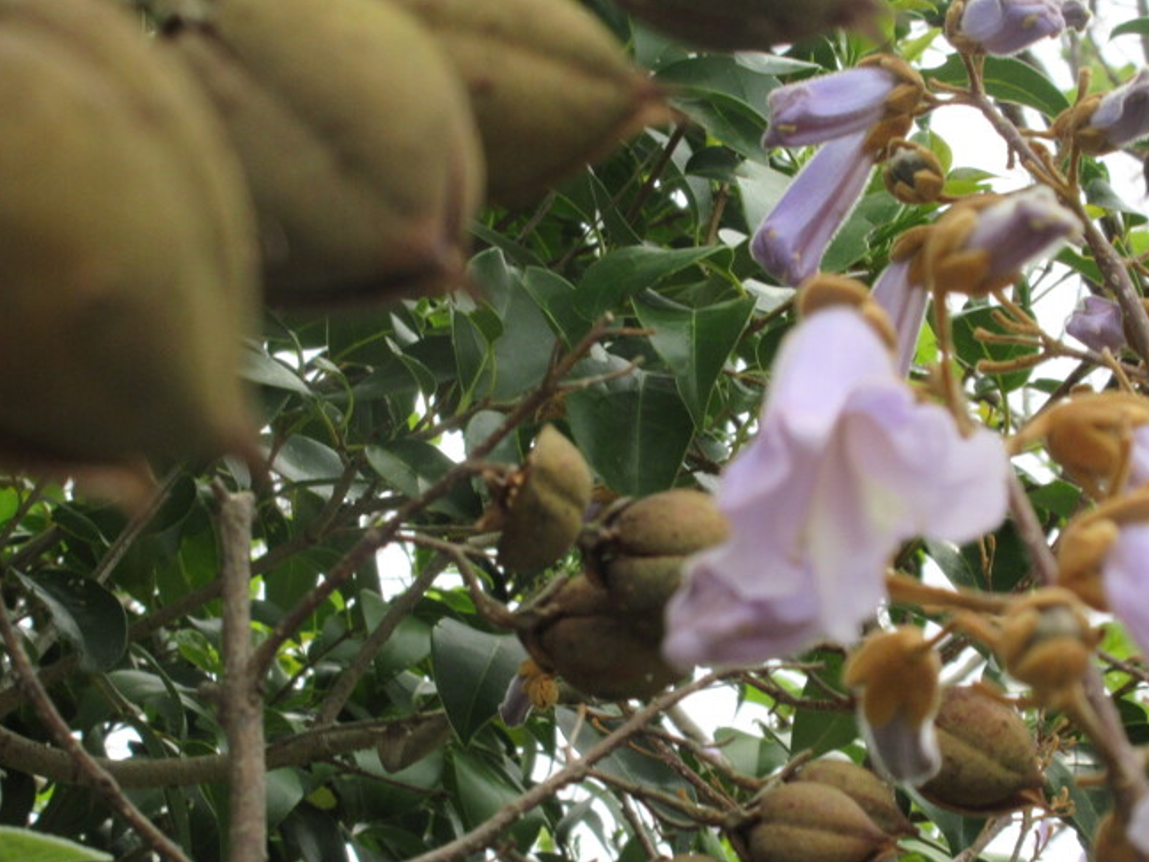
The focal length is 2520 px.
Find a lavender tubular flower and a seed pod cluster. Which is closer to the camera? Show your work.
Lavender tubular flower: pixel (827, 499), depth ≈ 45.3 cm
Seed pod cluster: pixel (623, 596), depth ≈ 56.2 cm
Compare the depths: 45.3 < 56.2
Closer to the camera: lavender tubular flower
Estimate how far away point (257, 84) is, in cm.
38.2
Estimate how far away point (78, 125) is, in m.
0.34
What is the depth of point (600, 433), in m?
0.76
